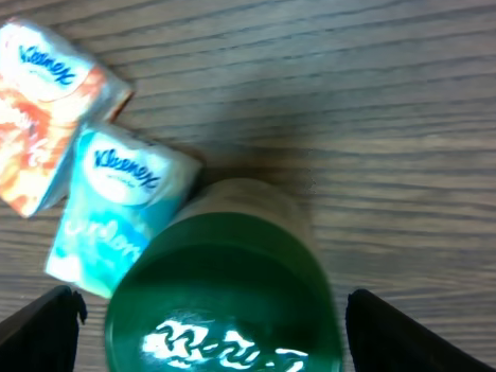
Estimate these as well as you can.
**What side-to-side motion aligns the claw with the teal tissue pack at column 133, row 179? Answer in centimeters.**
3.6 centimeters to the left

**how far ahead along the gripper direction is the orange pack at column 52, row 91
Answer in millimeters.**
69 millimeters

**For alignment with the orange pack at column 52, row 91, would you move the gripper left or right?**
Left

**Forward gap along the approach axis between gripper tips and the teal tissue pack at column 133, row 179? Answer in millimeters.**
57 millimeters

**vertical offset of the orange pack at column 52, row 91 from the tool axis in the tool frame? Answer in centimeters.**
4.6 centimeters up

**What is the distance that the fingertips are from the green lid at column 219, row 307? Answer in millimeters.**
11 millimeters

